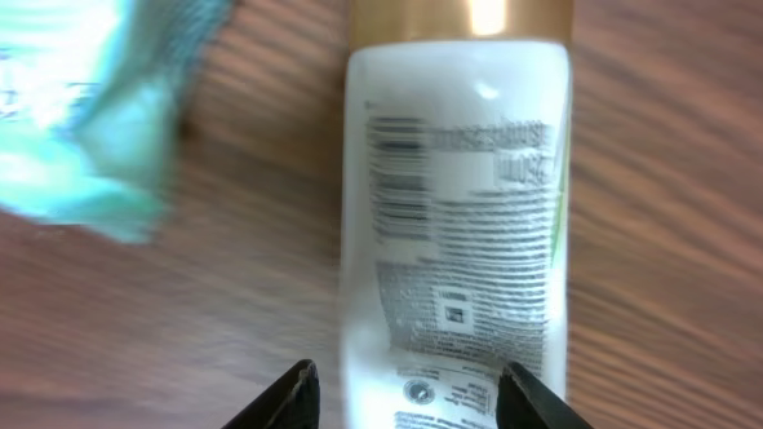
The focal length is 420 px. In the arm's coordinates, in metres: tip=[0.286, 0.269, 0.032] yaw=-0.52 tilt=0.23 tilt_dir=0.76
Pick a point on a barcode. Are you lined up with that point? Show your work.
Barcode: pixel (400, 195)
Spot straight below the gripper: (402, 354)
Offset right in the picture ≈ -0.001 m
Offset up in the picture ≈ 0.041 m
Picture right, in the arm's axes = (cos(yaw), sin(yaw)) = (cos(-0.52), sin(-0.52)) = (0.868, -0.497)
Picture up, in the arm's axes = (-sin(yaw), cos(yaw)) = (0.497, 0.868)
Move = offset right × picture right + offset up × picture up = -0.001 × (0.868, -0.497) + 0.041 × (0.497, 0.868) = (0.020, 0.036) m
New position = tip + move = (0.286, 0.269) + (0.020, 0.036) = (0.306, 0.305) m
Length of the move = √(0.020² + 0.036²) = 0.041 m
Lined up (within 0.02 m)? 0.041 ≥ 0.02, so no
